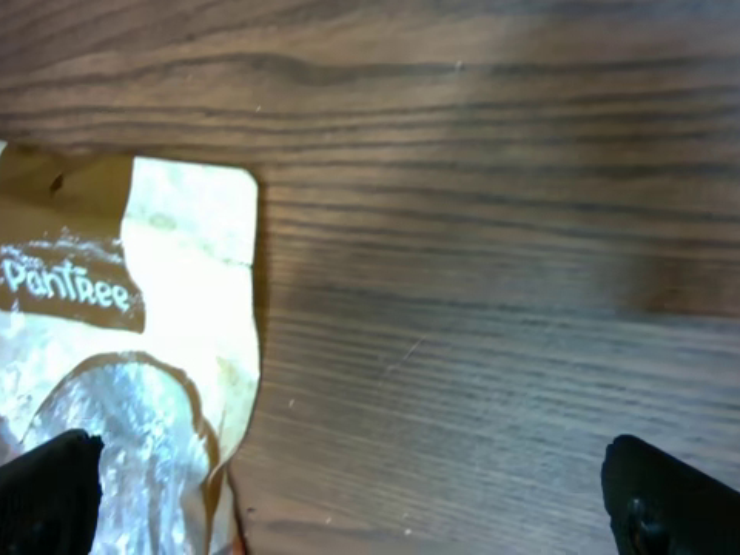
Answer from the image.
pixel x=347, y=241 range from camera = 14.3 centimeters
pixel x=273, y=258 observed depth = 15.6 centimeters
direct distance pixel x=273, y=258–pixel x=125, y=91 = 7.3 centimeters
pixel x=674, y=400 camera distance = 12.0 centimeters
